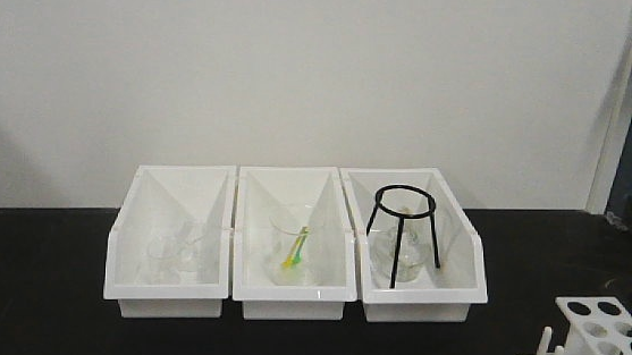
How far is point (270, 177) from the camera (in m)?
0.874
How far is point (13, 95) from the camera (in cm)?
90.0
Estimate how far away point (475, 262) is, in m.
0.709
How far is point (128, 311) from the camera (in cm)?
73.1
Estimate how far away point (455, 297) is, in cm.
69.5
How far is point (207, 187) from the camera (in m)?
0.882
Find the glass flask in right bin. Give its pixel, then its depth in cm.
(411, 264), 81.3 cm
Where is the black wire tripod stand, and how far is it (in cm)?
(432, 199), 84.1 cm
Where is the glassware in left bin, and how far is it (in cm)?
(166, 260), 82.4 cm
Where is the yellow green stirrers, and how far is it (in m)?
(294, 258), 0.807 m
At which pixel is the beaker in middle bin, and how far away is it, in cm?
(291, 228), 89.4 cm
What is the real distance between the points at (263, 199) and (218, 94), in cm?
18.2
